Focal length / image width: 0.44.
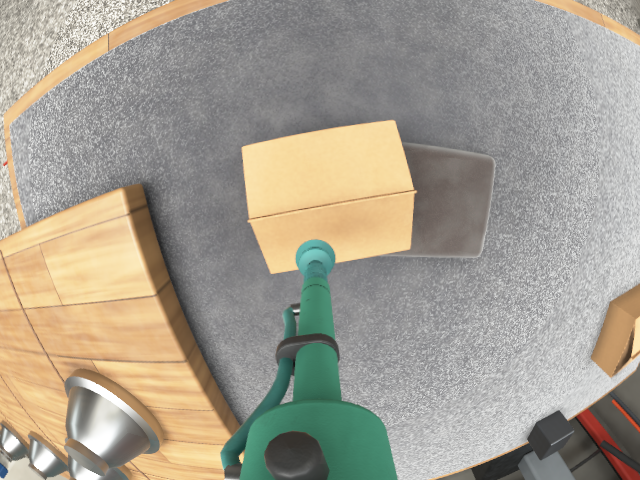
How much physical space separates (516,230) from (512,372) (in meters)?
0.385

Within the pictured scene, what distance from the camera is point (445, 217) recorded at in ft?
1.287

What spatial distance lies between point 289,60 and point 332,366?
39.6 centimetres

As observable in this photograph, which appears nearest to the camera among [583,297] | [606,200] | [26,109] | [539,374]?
[26,109]

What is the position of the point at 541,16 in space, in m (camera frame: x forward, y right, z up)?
(0.305, 0.428, 0.432)

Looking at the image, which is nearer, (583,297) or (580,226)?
(580,226)

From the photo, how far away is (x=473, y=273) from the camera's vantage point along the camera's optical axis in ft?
1.491

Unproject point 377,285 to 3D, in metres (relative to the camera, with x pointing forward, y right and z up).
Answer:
(0.455, 0.094, -0.074)

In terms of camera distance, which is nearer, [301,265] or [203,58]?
[301,265]

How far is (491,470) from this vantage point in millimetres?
1383

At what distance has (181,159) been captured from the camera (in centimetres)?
38.8

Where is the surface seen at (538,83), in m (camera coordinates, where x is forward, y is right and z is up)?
(0.351, 0.394, 0.282)

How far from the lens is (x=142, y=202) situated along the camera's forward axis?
37.8cm

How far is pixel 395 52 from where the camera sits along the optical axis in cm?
34.7

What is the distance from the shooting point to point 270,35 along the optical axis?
337 mm

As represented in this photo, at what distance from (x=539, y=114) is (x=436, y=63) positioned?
22.1cm

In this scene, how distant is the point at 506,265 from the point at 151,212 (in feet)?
2.081

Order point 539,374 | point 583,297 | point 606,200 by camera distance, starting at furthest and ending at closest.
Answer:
point 539,374 → point 583,297 → point 606,200

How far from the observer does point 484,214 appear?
0.392 m

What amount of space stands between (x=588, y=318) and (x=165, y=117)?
3.498ft

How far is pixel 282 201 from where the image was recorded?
295 millimetres

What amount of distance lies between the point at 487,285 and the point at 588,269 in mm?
334

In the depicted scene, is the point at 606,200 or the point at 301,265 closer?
the point at 301,265
